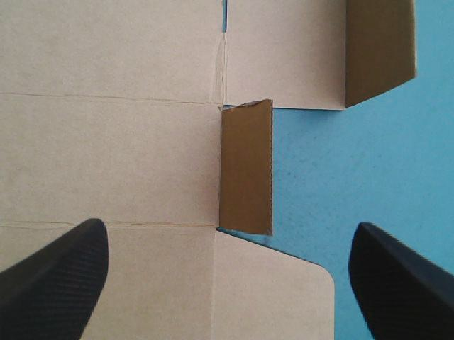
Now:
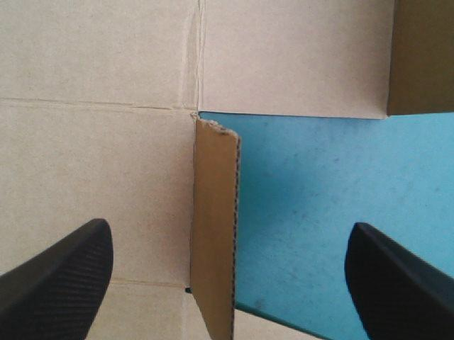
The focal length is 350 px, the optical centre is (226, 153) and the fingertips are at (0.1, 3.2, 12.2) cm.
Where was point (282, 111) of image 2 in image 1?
[279, 105]
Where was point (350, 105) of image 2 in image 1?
[322, 101]
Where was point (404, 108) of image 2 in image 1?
[355, 99]
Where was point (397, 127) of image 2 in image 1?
[351, 115]
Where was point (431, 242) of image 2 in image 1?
[378, 191]
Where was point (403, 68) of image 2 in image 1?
[353, 75]
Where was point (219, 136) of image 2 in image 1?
[251, 106]
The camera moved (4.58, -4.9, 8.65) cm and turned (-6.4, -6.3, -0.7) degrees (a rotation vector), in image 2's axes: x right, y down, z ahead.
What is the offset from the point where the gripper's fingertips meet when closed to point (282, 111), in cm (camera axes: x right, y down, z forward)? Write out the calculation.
Same point in image 1: (279, 105)
Lens distortion: small
Corrected for the turn = (279, 105) rotated by (6.4, 6.3, 0.7) degrees = (322, 64)
Shift in y = 64 − 111 = -47 px
Pixels from centre = 64 − 153 = -89 px
Depth = (focal length × move down − pixels from centre × move ahead) / shift = (350 × (-4.9) − (-89) × 8.65) / (-47) = (-1715 − (-769.85)) / (-47) = -945.15 / (-47) = 20.1 cm
Right of the camera = (x − centre x) × depth / focal length = (282 − 226) × 20.1 / 350 = 3.2 cm
Down from the camera = (y − centre y) × depth / focal length = (111 − 153) × 20.1 / 350 = -2.4 cm
From the fingertips = (right, down, depth) − fingertips = (3.2, -2.4, 20.1) − (0.1, 3.2, 12.2) = (3.1, -5.6, 7.9) cm
Between the fingers? no
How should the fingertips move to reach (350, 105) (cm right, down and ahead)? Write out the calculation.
Same point in image 1: (322, 101)
Lens distortion: small
Corrected for the turn = (322, 101) rotated by (6.4, 6.3, 0.7) degrees = (369, 59)
Shift in y = 59 − 105 = -46 px
Pixels from centre = 59 − 153 = -94 px
Depth = (focal length × move down − pixels from centre × move ahead) / shift = (350 × (-4.9) − (-94) × 8.65) / (-46) = (-1715 − (-813.1)) / (-46) = -901.9 / (-46) = 19.6 cm
Right of the camera = (x − centre x) × depth / focal length = (350 − 226) × 19.6 / 350 = 6.9 cm
Down from the camera = (y − centre y) × depth / focal length = (105 − 153) × 19.6 / 350 = -2.7 cm
From the fingertips = (right, down, depth) − fingertips = (6.9, -2.7, 19.6) − (0.1, 3.2, 12.2) = (6.8, -5.9, 7.4) cm
Between the fingers? no
